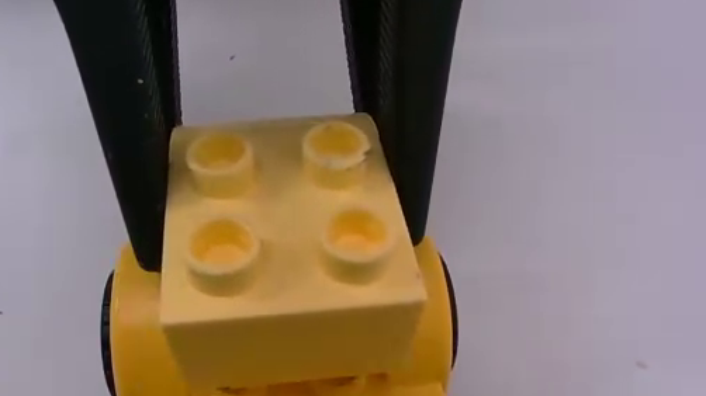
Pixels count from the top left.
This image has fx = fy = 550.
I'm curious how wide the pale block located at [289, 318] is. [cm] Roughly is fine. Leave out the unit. 3
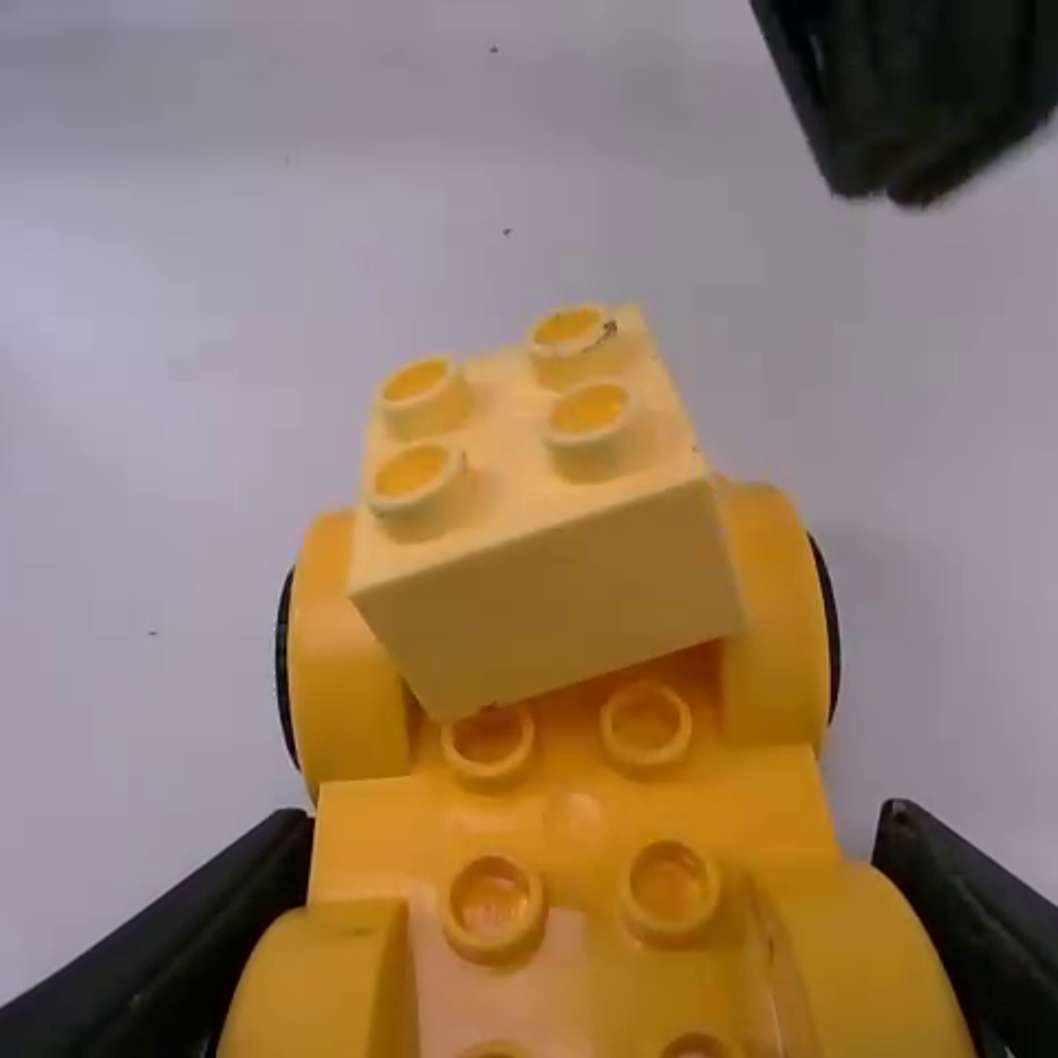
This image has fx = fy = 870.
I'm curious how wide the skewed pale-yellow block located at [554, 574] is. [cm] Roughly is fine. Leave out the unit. 3
